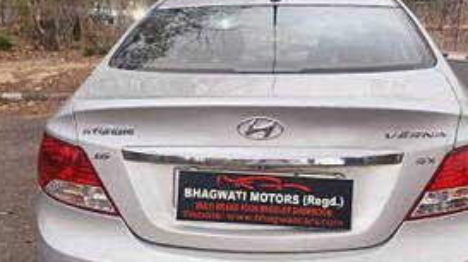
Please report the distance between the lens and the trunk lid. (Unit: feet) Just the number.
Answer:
7.2
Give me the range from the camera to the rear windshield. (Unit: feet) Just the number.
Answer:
9.8
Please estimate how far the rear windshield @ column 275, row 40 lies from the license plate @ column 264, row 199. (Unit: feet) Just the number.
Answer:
3.4
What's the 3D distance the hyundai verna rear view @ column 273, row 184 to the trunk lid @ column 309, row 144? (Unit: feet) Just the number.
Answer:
0.6
